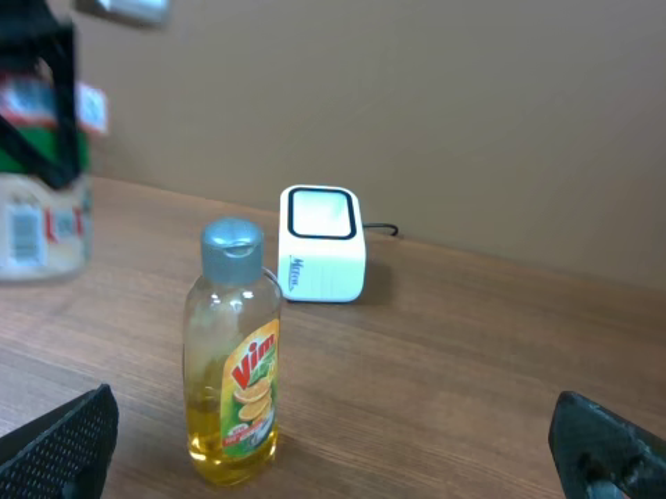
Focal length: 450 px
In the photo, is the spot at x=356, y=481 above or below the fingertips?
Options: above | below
below
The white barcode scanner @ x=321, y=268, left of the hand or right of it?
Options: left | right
left
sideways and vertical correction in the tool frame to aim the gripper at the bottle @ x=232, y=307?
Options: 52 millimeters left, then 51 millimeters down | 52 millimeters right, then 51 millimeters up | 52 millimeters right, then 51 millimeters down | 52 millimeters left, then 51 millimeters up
52 millimeters left, then 51 millimeters down
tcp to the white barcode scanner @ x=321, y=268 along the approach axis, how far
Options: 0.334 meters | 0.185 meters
0.334 meters
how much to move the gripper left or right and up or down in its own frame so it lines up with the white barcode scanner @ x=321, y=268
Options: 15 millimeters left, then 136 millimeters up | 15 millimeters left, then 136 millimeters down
15 millimeters left, then 136 millimeters down
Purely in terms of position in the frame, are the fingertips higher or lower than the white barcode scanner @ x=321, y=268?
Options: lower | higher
lower
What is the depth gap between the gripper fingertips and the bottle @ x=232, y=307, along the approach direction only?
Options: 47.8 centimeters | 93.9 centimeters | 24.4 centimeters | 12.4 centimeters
12.4 centimeters
